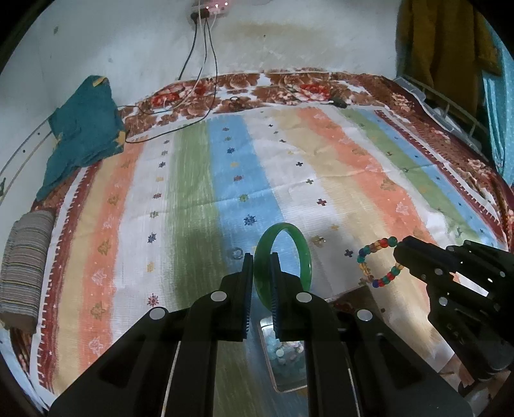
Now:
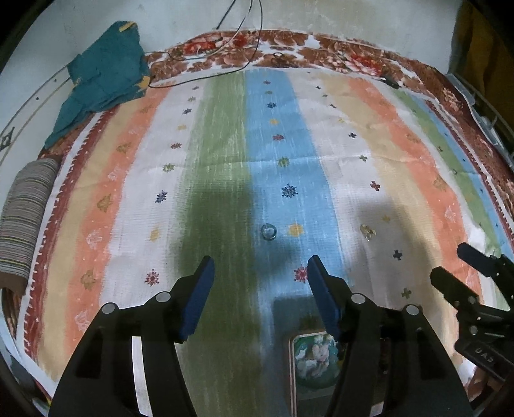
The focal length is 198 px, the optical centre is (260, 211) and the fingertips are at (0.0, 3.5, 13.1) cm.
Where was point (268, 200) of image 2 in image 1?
[234, 230]
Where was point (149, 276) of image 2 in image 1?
[150, 299]
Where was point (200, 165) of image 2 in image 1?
[178, 209]
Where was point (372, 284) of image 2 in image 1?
[329, 282]
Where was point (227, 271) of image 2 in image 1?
[210, 287]
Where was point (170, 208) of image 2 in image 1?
[160, 246]
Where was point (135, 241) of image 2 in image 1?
[135, 274]
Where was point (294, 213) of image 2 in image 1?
[255, 237]
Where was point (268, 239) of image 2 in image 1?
[238, 259]
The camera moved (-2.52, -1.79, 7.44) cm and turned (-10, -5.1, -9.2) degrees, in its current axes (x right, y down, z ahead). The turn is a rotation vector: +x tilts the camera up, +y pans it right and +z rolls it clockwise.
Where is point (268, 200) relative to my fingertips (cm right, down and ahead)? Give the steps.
Same point in image 1: (234, 230)
Lens distortion: small
Corrected for the turn = (234, 230) rotated by (10, 5.1, 9.2) degrees = (252, 193)
Parallax in x = 252 - 268 = -16 px
Pixels from centre = 252 - 260 = -8 px
Depth = (focal length * move right - pixels from centre * move ahead) / parallax = (198 * (-2.52) - (-8) * 7.44) / (-16) = (-498.96 - (-59.52)) / (-16) = -439.44 / (-16) = 27.5 cm
Right of the camera = (x - centre x) * depth / focal length = (268 - 260) * 27.5 / 198 = 1.1 cm
Down from the camera = (y - centre y) * depth / focal length = (200 - 211) * 27.5 / 198 = -1.5 cm
Offset = (right, down, depth) - fingertips = (1.1, -1.5, 27.5) - (0.0, 3.5, 13.1) = (1.1, -5.0, 14.4) cm
Is that point where the fingertips would close? no
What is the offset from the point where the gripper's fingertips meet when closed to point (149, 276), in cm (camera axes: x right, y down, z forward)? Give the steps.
Same point in image 1: (150, 299)
Lens distortion: too large to triangulate
Depth by eye ≈ 21.1 cm
Right of the camera ≈ -13.9 cm
Down from the camera ≈ 8.1 cm
Offset = (right, down, depth) - fingertips = (-13.9, 8.1, 21.1) - (0.0, 3.5, 13.1) = (-13.9, 4.6, 8.0) cm
Is that point where the fingertips would close? no
